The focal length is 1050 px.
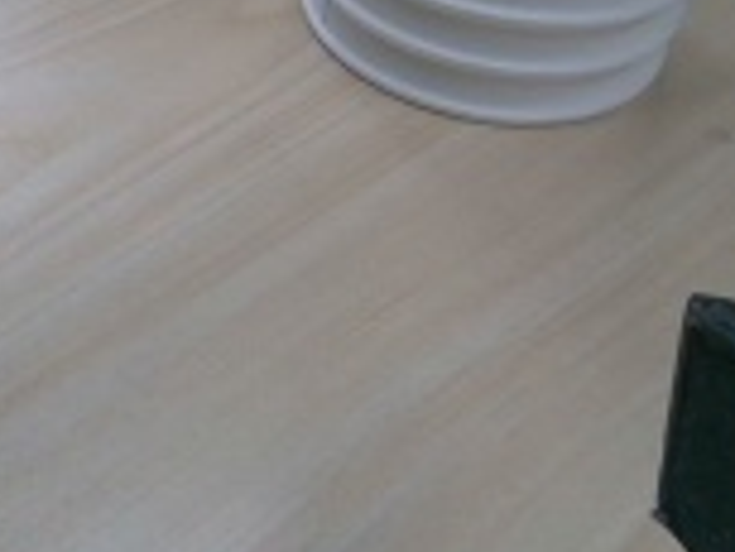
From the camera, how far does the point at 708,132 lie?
245mm

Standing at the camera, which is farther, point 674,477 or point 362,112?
point 362,112

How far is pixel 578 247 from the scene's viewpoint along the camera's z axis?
8.43 inches

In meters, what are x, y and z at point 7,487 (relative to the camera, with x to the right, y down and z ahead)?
(-0.057, 0.033, 0.157)

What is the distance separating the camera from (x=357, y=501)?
0.167 metres

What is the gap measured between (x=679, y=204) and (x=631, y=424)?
6.1 cm

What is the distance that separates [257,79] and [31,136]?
0.053 m

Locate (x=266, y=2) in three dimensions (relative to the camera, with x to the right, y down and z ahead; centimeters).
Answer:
(-2.5, -6.7, 25.4)

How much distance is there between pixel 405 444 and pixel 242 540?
33 mm

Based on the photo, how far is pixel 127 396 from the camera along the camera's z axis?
172mm

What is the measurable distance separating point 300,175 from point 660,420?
0.272 feet

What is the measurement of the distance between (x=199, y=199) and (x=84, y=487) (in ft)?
0.224

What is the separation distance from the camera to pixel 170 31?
241 mm

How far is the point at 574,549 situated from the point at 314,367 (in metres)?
0.051

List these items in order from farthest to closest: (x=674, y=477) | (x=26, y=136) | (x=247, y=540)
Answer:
(x=26, y=136) > (x=247, y=540) > (x=674, y=477)

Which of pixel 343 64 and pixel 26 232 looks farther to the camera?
pixel 343 64

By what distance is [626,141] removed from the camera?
0.239m

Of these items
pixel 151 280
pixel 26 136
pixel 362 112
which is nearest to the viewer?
pixel 151 280

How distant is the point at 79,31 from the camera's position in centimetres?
23.6

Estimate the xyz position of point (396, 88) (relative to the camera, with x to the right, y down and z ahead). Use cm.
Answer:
(0.5, -4.1, 23.3)

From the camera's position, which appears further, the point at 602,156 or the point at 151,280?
the point at 602,156

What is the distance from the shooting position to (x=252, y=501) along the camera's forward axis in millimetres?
163

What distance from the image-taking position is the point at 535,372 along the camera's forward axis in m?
0.191
